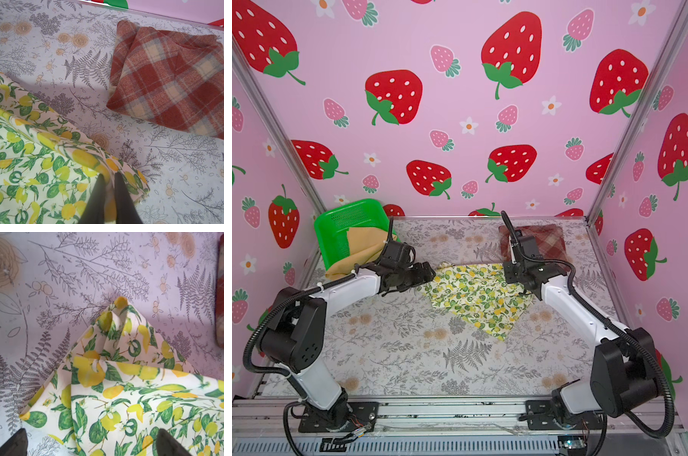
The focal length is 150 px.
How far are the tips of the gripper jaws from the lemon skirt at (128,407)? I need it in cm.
8.0 centimetres.
